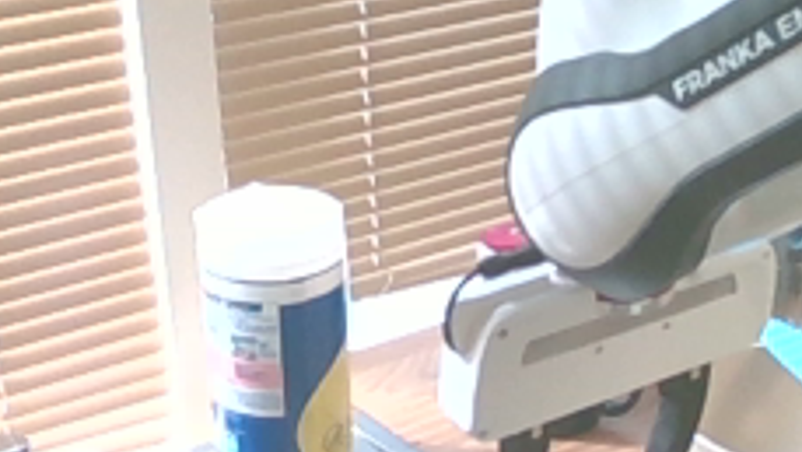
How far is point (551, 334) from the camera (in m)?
0.707
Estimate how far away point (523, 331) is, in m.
0.693
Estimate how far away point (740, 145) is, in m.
0.489
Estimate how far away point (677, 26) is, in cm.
61.9
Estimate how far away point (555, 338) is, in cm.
70.9
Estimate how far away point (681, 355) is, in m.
0.755
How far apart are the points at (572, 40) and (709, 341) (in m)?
0.210
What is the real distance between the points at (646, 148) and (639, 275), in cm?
5.4
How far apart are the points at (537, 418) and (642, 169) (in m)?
0.232
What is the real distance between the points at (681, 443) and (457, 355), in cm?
17.6
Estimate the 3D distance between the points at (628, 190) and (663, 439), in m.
0.307
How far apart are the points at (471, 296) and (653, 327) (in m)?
0.114
